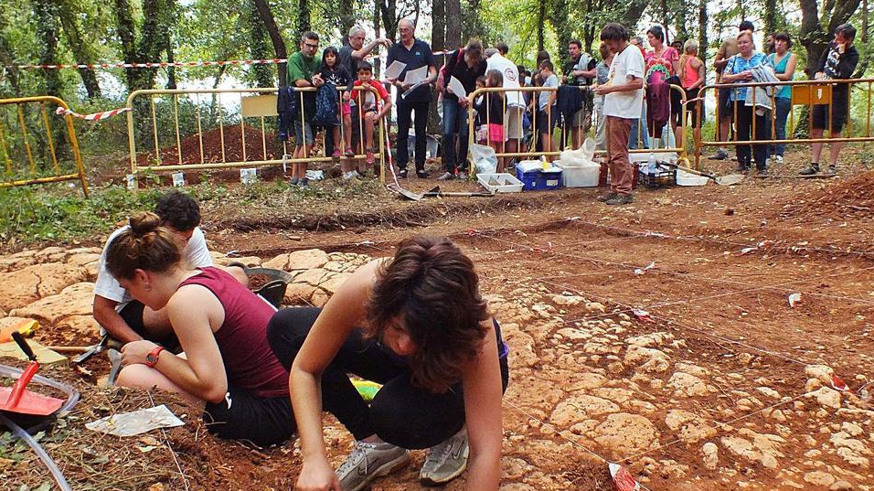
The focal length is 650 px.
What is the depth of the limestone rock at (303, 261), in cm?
461.7
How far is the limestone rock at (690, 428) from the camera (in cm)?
234.3
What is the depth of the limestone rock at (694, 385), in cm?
263.1
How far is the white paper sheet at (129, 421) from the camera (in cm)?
206.6
